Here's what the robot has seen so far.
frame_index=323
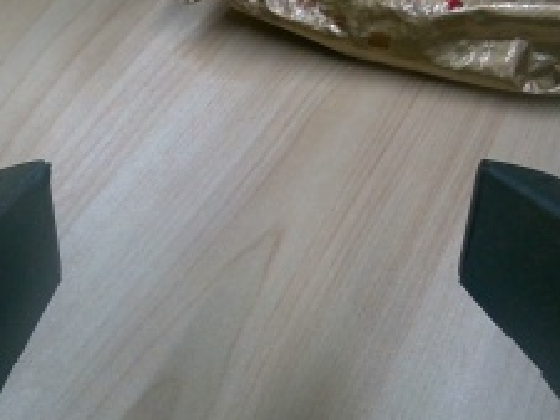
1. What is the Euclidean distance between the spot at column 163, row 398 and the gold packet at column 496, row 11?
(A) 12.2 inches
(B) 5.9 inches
(B)
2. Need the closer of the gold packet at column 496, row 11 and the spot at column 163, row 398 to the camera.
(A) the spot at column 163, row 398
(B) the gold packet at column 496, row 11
(A)
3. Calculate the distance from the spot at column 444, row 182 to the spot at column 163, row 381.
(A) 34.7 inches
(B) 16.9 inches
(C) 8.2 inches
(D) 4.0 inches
(D)
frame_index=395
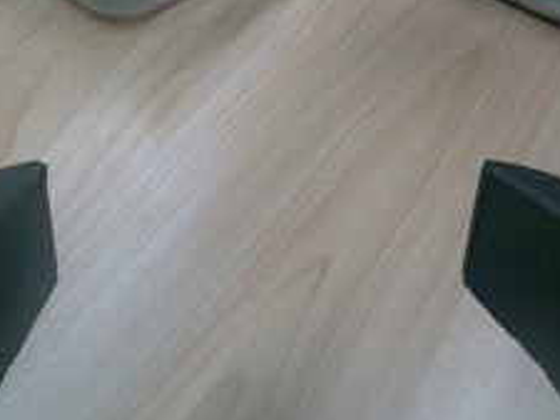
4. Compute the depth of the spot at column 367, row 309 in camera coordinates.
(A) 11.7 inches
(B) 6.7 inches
(B)
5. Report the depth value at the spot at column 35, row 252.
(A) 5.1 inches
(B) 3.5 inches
(B)
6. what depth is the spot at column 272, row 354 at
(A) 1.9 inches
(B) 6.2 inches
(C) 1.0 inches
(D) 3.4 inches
(B)
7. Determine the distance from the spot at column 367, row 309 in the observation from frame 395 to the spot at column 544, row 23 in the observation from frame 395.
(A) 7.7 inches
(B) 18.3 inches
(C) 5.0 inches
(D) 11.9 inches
(A)
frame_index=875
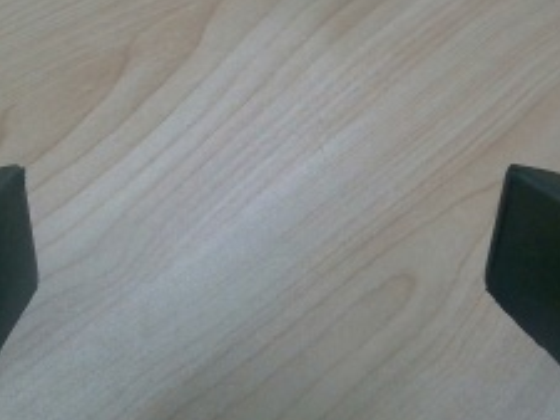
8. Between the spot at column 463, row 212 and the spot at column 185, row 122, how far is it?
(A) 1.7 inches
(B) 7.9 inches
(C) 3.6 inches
(C)
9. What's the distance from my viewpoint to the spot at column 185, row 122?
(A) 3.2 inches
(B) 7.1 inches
(B)
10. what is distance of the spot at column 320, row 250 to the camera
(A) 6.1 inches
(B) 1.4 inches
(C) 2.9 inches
(A)
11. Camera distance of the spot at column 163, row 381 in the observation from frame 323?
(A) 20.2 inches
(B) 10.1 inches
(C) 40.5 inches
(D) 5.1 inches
(D)
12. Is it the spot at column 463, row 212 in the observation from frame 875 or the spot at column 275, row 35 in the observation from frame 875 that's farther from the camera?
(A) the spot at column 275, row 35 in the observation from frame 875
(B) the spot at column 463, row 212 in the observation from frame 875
(A)
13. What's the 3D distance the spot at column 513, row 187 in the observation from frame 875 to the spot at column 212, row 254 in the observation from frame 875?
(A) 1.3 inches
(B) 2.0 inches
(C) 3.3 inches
(C)
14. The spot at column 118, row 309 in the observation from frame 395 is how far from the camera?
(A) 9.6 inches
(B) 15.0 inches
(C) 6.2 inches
(C)
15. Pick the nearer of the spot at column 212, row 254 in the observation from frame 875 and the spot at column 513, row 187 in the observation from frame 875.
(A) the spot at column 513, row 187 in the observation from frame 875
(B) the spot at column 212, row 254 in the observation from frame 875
(A)
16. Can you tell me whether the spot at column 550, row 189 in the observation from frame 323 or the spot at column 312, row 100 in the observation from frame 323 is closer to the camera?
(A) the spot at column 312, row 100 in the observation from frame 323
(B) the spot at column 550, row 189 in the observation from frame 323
(B)
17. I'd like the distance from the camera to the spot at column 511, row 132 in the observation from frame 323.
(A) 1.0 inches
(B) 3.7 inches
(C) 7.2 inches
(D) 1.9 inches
(C)
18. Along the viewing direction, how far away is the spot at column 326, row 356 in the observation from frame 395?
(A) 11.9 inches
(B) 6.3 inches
(B)
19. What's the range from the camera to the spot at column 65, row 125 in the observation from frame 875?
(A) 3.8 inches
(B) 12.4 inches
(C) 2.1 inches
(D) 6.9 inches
(D)
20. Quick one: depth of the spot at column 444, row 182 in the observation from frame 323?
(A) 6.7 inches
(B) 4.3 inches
(A)
